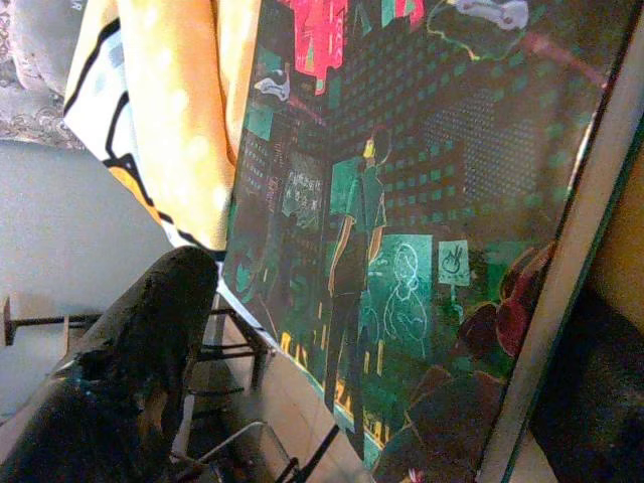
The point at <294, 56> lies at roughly 5.6 inches from the camera.
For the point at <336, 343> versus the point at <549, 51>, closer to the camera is the point at <549, 51>.
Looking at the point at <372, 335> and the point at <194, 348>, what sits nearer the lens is the point at <194, 348>.
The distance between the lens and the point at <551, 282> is 2.6 inches.
